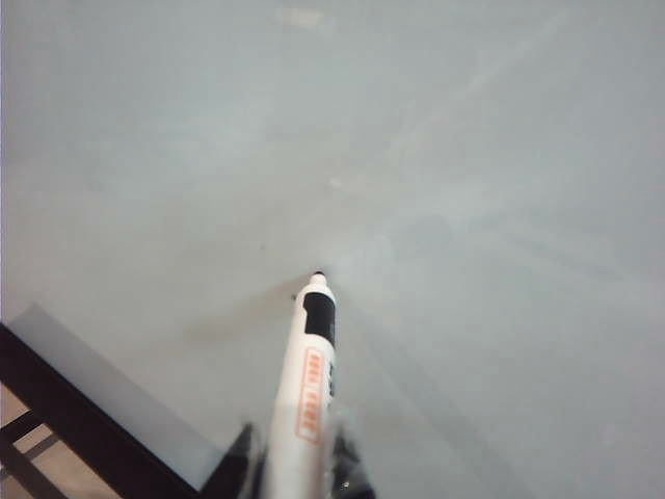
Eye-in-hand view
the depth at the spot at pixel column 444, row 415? 0.200m
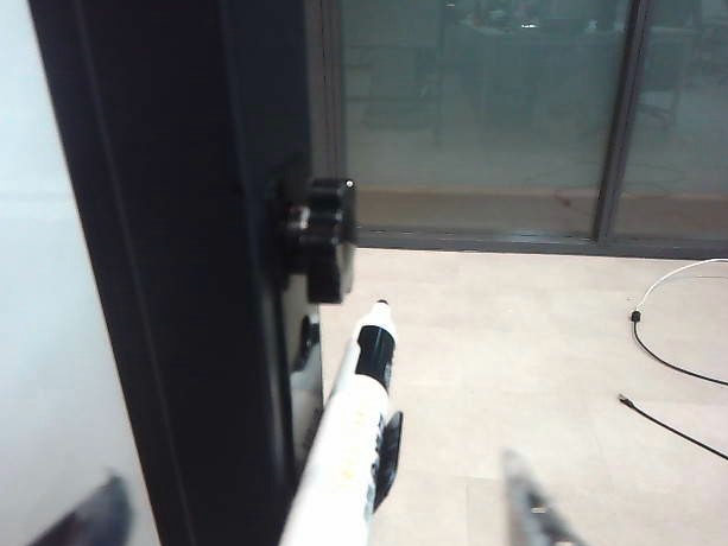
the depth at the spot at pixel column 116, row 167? 0.079m
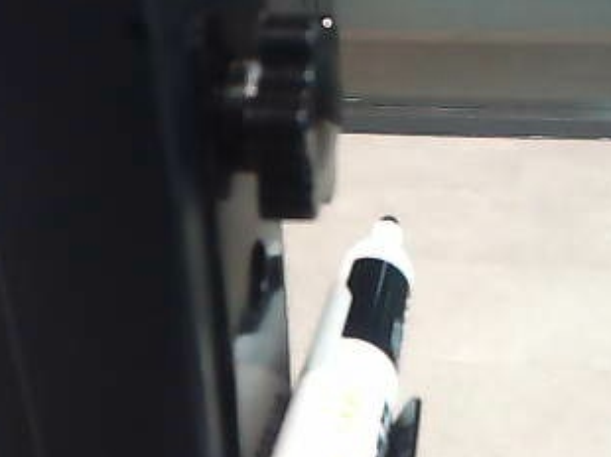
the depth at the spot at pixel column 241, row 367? 0.109m
